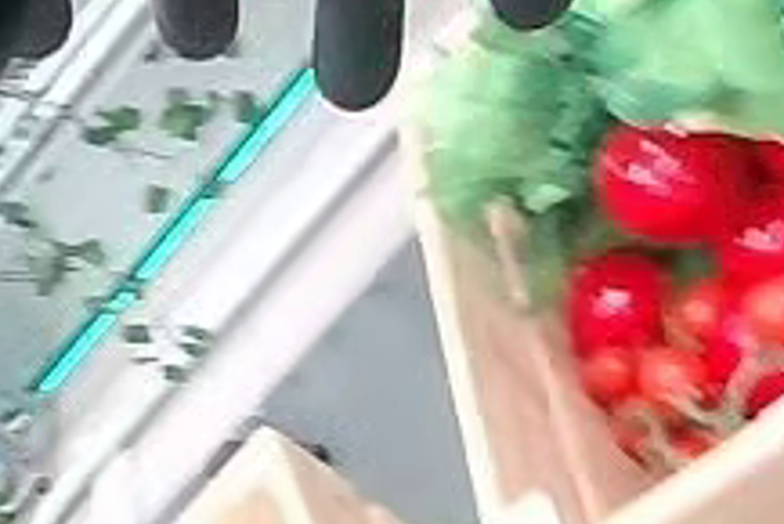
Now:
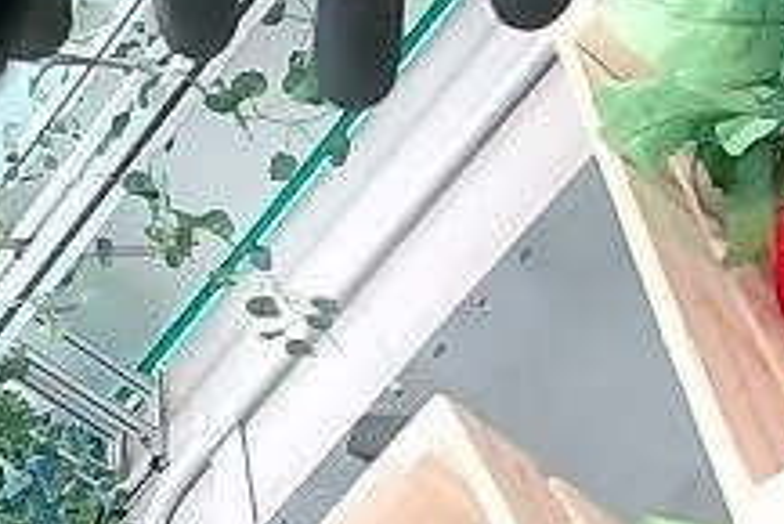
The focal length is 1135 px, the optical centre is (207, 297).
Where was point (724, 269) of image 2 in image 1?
[523, 316]
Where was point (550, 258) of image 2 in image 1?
[411, 295]
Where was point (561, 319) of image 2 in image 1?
[399, 356]
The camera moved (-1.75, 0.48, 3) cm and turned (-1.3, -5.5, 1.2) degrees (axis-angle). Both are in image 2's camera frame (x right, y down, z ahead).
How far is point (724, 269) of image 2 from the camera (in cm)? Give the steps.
Match in image 1: (523, 316)
Lens distortion: small
Without the rotation = (523, 316) rotated by (1.3, 5.5, -1.2) degrees = (644, 282)
Parallax in x = 644 - 724 = -80 px
Pixels from centre = 644 - 207 = 437 px
Depth = (focal length × move right - pixels from centre × move ahead) / parallax = (1135 × (-1.75) - 437 × 3) / (-80) = (-1986.25 - 1311) / (-80) = -3297.25 / (-80) = 41.2 cm
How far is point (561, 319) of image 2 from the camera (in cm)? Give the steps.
Match in image 1: (399, 356)
Lens distortion: small
Without the rotation = (399, 356) rotated by (1.3, 5.5, -1.2) degrees = (514, 326)
Parallax in x = 514 - 561 = -47 px
Pixels from centre = 514 - 207 = 307 px
Depth = (focal length × move right - pixels from centre × move ahead) / parallax = (1135 × (-1.75) - 307 × 3) / (-47) = (-1986.25 - 921) / (-47) = -2907.25 / (-47) = 61.9 cm
